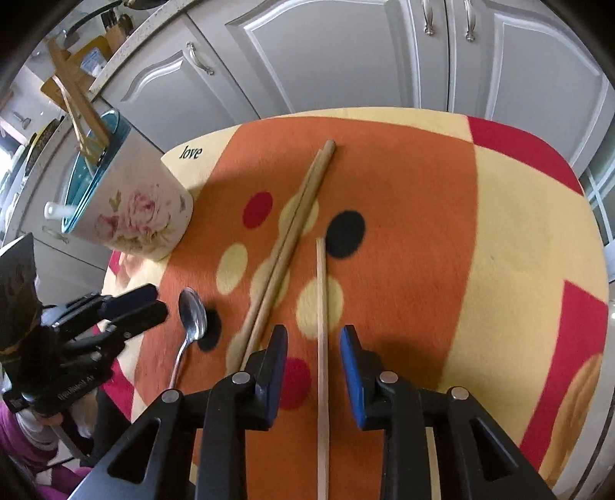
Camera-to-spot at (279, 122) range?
approximately 8.9 in

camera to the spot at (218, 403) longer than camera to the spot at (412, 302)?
no

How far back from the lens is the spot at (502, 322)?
approximately 4.2 in

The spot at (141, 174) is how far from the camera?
approximately 5.9 in

